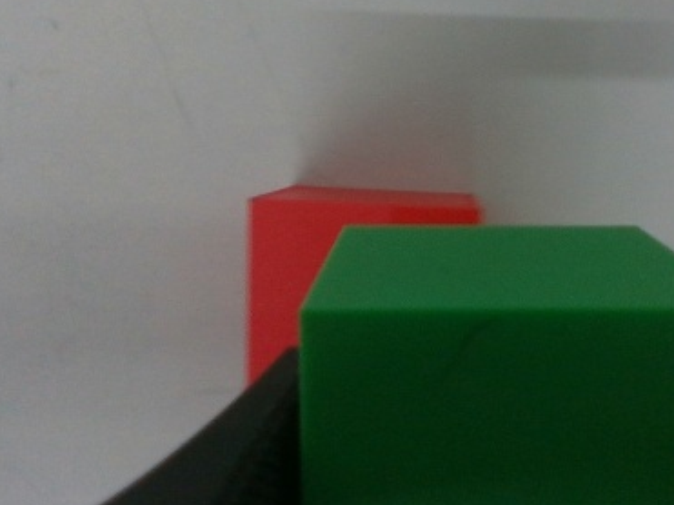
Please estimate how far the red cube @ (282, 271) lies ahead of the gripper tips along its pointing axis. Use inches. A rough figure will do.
3in
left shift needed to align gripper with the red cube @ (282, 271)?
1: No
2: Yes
2
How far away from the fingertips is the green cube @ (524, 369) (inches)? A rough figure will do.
1in
